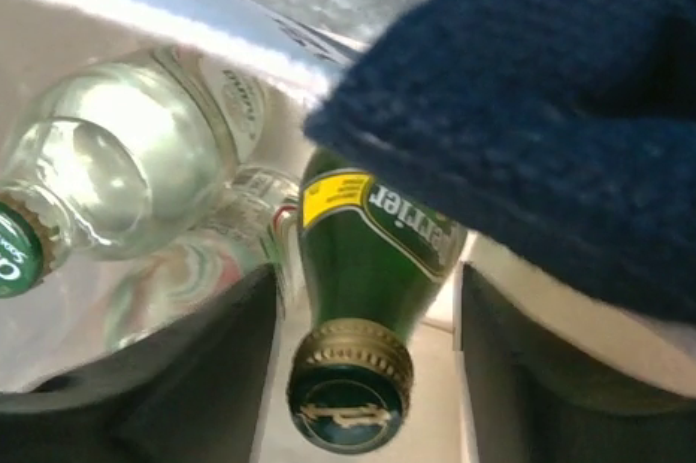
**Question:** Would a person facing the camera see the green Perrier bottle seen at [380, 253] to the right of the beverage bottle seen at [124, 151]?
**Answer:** No.

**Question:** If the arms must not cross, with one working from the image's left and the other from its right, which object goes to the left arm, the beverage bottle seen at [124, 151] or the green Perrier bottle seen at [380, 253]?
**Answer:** The beverage bottle.

